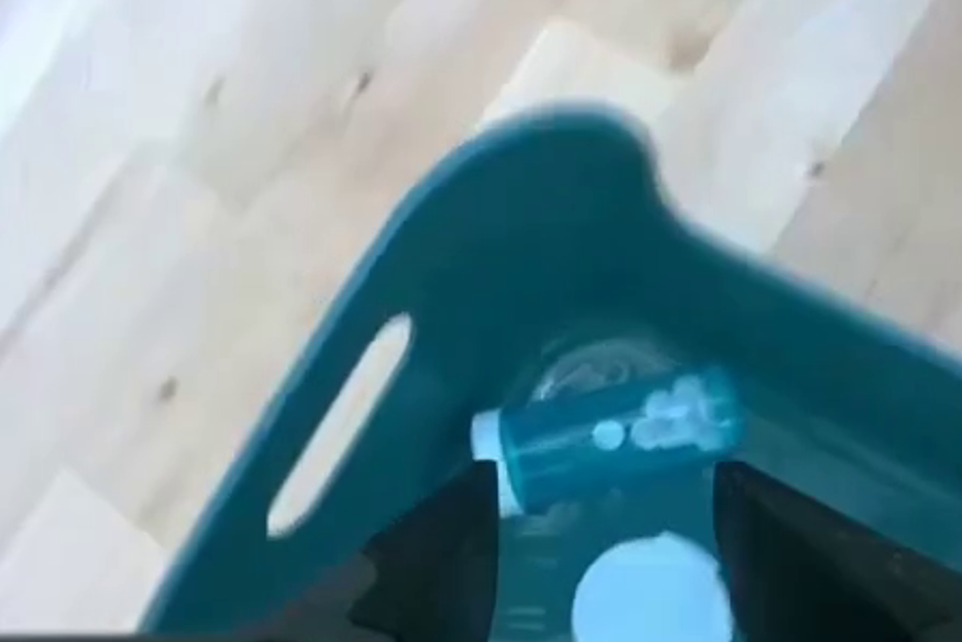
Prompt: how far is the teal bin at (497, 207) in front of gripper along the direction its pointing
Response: Approximately 3.4 cm.

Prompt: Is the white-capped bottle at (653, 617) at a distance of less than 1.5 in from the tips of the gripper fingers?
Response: Yes.

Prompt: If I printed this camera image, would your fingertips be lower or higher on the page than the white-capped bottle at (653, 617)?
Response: Higher.

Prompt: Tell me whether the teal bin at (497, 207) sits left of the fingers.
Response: Yes.

